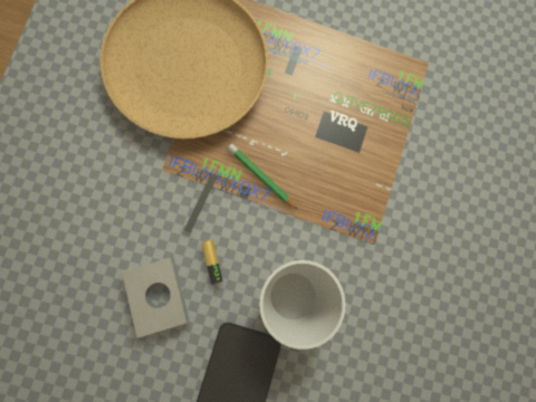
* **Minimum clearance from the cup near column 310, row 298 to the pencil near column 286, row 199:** 7.2 cm
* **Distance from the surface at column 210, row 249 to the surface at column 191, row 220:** 4.3 cm
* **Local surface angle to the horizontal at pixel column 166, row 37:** 0°
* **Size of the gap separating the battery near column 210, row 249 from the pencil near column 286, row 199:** 9.2 cm
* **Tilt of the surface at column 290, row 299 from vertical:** 90°
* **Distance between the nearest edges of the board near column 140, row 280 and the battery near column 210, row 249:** 3.5 cm
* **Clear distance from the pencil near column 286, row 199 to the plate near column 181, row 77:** 2.0 cm
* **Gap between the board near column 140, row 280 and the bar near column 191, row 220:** 3.4 cm
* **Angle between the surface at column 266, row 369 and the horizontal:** 1°
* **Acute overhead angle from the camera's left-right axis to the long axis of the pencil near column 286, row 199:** 43°
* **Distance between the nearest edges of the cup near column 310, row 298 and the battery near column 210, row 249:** 5.4 cm
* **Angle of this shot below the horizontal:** 81°
